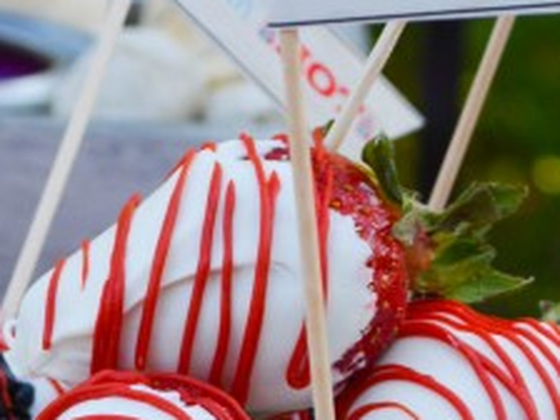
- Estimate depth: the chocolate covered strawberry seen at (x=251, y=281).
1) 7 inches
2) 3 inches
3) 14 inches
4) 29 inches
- 4
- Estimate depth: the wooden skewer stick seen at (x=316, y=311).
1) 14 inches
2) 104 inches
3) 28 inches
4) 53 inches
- 3
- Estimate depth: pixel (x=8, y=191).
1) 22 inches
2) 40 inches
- 2
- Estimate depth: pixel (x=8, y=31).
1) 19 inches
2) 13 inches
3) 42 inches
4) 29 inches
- 3
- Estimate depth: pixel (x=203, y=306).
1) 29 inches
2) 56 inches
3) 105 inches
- 1
